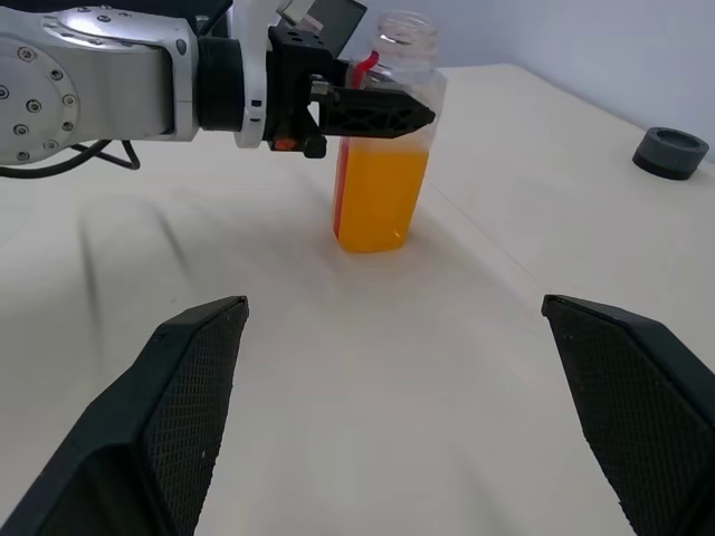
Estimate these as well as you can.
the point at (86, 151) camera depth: 277 mm.
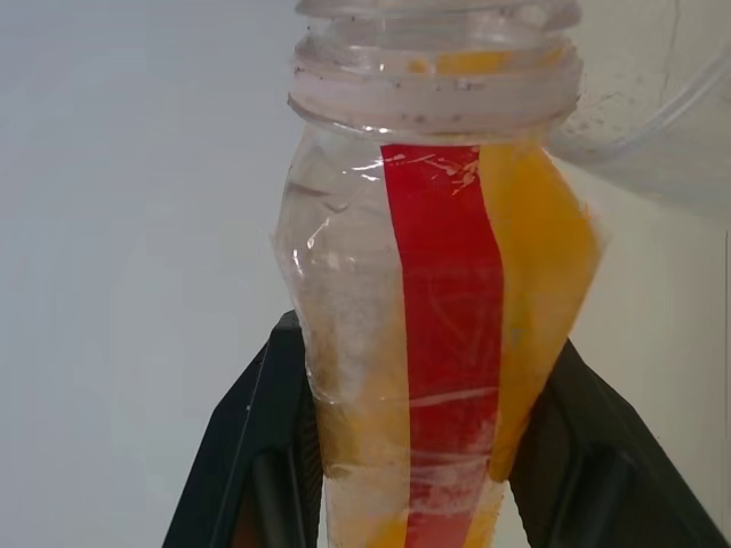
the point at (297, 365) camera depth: 69 mm.
